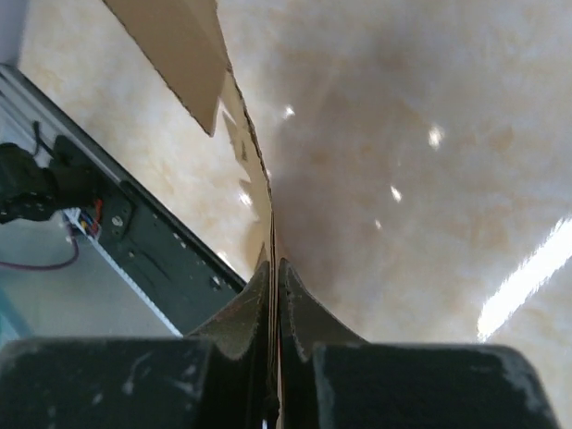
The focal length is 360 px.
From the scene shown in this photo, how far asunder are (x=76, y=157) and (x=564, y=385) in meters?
0.65

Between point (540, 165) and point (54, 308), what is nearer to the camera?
point (540, 165)

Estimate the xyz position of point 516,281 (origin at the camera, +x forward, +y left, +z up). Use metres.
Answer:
(0.302, -0.194, -0.057)

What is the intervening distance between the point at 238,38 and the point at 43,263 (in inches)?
21.27

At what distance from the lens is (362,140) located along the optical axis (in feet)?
1.14

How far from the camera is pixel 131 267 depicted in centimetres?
52.7

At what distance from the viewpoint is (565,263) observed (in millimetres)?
284

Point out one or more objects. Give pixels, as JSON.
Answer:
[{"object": "paper box", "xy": [185, 39]}]

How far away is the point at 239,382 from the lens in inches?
1.81

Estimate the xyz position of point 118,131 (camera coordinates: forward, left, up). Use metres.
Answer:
(0.508, 0.235, 0.116)

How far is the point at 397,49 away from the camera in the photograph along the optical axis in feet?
1.05

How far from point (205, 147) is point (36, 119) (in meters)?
0.35

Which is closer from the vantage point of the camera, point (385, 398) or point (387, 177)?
point (385, 398)

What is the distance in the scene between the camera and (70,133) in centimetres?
55.2

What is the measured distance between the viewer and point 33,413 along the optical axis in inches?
1.15

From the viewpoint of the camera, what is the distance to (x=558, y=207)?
281mm

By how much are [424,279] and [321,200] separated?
126 millimetres
